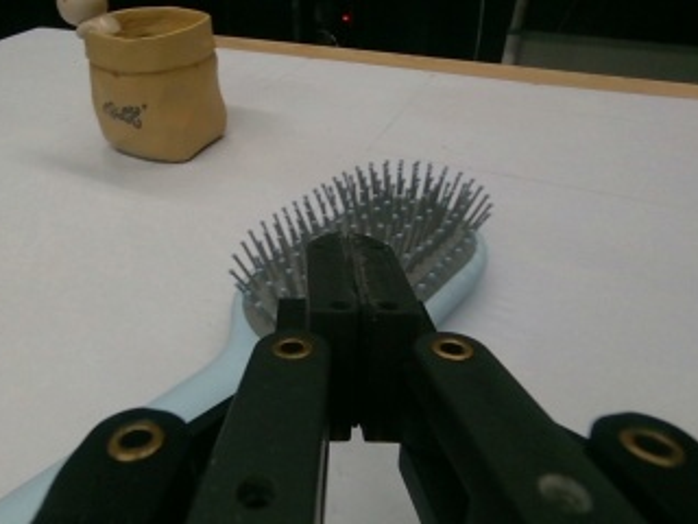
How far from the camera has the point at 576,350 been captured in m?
0.18

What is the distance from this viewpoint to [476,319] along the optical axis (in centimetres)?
19.4

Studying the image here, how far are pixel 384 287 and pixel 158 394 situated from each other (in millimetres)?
117

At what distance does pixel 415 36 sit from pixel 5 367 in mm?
1754

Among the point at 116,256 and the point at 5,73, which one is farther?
the point at 5,73

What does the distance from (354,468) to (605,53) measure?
166.2cm

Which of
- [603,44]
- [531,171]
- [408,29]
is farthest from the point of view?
[408,29]

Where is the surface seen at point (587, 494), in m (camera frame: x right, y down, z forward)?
(0.023, 0.023, 0.048)

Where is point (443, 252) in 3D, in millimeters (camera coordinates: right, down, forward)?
(35, -4, 180)

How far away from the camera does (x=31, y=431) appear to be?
153 mm

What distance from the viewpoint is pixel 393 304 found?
0.08 metres

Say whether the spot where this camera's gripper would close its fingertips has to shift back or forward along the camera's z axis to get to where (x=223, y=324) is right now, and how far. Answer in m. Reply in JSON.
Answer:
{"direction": "forward", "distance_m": 0.079}

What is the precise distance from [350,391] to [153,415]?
34 mm

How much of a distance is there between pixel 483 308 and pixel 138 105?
0.22 meters

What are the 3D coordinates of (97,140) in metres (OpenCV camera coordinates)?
(-0.179, -0.086, 0.321)

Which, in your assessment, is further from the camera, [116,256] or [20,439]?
[116,256]

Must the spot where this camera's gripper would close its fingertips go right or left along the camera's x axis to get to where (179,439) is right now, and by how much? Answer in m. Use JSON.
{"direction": "left", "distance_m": 0.019}

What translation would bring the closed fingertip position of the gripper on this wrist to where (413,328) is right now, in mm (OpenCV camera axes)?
(12, 4, -34)

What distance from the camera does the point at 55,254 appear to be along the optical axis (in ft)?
0.74

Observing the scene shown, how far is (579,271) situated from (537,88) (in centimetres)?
21.5

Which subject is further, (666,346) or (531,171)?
(531,171)

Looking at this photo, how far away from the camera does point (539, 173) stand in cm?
27.9

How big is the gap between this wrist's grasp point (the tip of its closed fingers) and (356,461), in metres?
0.07

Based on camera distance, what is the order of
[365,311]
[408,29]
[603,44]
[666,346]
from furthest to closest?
[408,29] > [603,44] > [666,346] > [365,311]

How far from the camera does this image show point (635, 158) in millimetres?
290

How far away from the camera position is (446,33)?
5.307 ft

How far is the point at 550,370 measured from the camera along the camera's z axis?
176 millimetres
